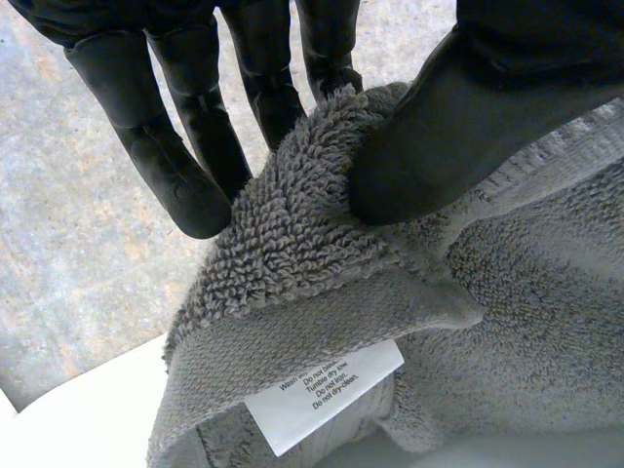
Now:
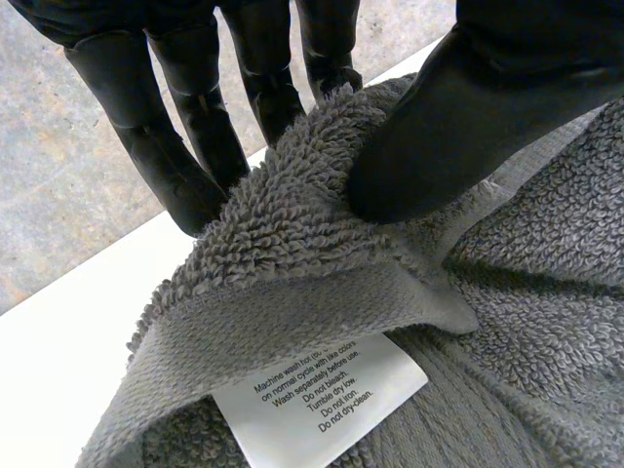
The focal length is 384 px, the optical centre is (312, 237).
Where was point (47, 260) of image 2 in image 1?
[103, 343]
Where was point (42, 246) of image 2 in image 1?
[103, 330]
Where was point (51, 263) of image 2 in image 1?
[106, 346]
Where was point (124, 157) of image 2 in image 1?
[186, 261]
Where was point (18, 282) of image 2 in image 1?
[75, 360]
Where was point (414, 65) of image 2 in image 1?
hidden
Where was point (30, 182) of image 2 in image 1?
[108, 275]
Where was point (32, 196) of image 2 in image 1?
[106, 287]
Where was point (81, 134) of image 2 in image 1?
[157, 240]
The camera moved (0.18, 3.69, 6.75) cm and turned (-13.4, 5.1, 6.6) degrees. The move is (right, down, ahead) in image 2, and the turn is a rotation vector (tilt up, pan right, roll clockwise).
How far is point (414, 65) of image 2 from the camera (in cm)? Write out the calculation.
In image 1: hidden, so can't triangulate
Depth ≈ 64.4 cm
